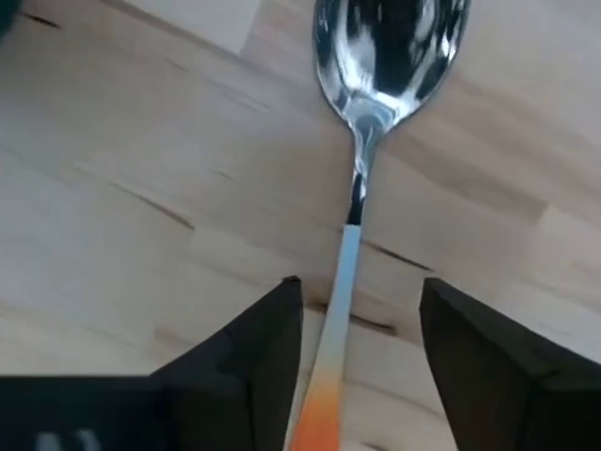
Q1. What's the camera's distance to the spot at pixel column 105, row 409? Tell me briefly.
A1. The camera is separated from the spot at pixel column 105, row 409 by 3.6 cm.

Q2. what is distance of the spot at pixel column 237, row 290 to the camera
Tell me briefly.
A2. The distance from the camera to the spot at pixel column 237, row 290 is 11.4 cm.

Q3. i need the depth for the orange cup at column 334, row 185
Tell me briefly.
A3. I don't see an orange cup.

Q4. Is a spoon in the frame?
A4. yes

